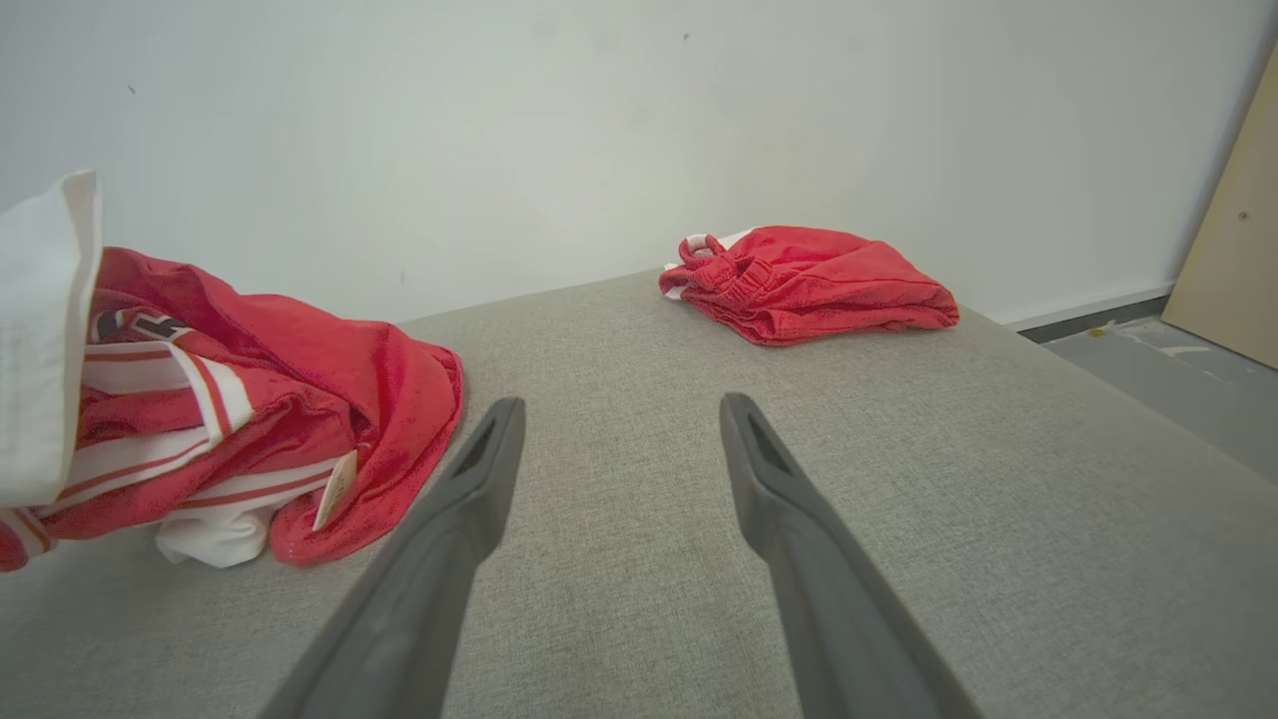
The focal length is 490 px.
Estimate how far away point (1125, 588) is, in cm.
16.8
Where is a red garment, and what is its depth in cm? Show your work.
Position in the image: (805, 283)
Opposite edges: (674, 297), (917, 270)
Size in pixels = √((917 - 674)² + (297 - 270)²) = 244 px
True size ≈ 16.9 cm
Distance = focal length × true size / size in pixels = 490 × 16.9 / 244 = 33.9 cm
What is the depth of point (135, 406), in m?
0.18
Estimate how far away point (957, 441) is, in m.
0.24
